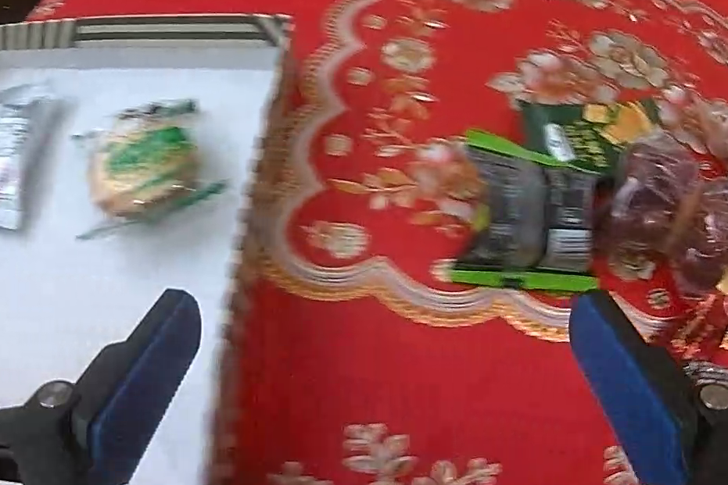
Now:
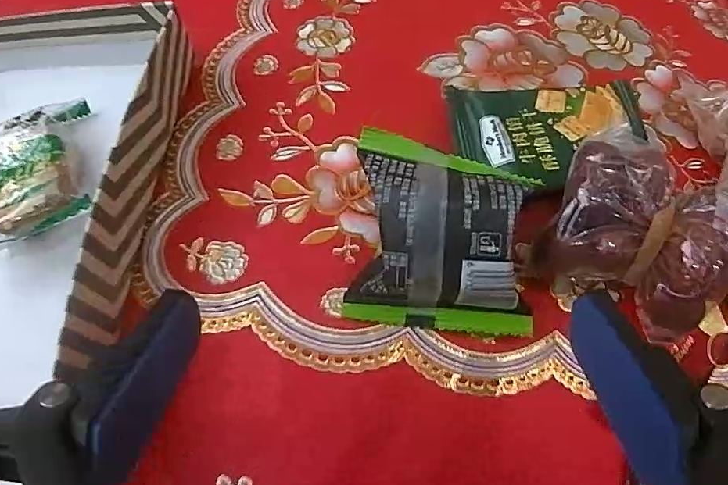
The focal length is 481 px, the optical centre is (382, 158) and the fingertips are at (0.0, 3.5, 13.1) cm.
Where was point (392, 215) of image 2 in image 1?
[501, 195]
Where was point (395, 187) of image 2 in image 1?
[501, 174]
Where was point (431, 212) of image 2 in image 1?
[531, 192]
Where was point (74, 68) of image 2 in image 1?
[177, 69]
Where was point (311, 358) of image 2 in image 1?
[426, 316]
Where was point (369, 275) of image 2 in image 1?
[471, 247]
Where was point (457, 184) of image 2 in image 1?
[542, 173]
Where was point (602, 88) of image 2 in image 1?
[633, 104]
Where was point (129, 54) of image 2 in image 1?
[243, 59]
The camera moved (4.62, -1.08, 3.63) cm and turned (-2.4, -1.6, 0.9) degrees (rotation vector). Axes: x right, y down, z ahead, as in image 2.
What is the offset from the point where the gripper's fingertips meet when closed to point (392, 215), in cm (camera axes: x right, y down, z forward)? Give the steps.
Match in image 1: (501, 195)
Lens distortion: small
With the camera's turn undone = (501, 195) rotated by (2.4, 1.6, -0.9) degrees = (515, 173)
Disparity in x = 515 - 392 = 123 px
Pixels from centre = 515 - 382 = 133 px
Depth = (focal length * move right - pixels from centre * move ahead) / disparity = (481 * 4.62 - 133 * 3.63) / 123 = (2222.22 - 482.79) / 123 = 1739.43 / 123 = 14.1 cm
Right of the camera = (x - centre x) * depth / focal length = (392 - 382) * 14.1 / 481 = 0.3 cm
Down from the camera = (y - centre y) * depth / focal length = (215 - 158) * 14.1 / 481 = 1.7 cm
Offset = (right, down, depth) - fingertips = (0.3, 1.7, 14.1) - (0.0, 3.5, 13.1) = (0.3, -1.8, 1.0) cm
Between the fingers? maybe
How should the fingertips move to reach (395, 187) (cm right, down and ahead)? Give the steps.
Match in image 1: (501, 174)
Lens distortion: small
With the camera's turn undone = (501, 174) rotated by (2.4, 1.6, -0.9) degrees = (515, 152)
Disparity in x = 515 - 395 = 120 px
Pixels from centre = 515 - 382 = 133 px
Depth = (focal length * move right - pixels from centre * move ahead) / disparity = (481 * 4.62 - 133 * 3.63) / 120 = (2222.22 - 482.79) / 120 = 1739.43 / 120 = 14.5 cm
Right of the camera = (x - centre x) * depth / focal length = (395 - 382) * 14.5 / 481 = 0.4 cm
Down from the camera = (y - centre y) * depth / focal length = (187 - 158) * 14.5 / 481 = 0.9 cm
Offset = (right, down, depth) - fingertips = (0.4, 0.9, 14.5) - (0.0, 3.5, 13.1) = (0.4, -2.6, 1.4) cm
Between the fingers? no
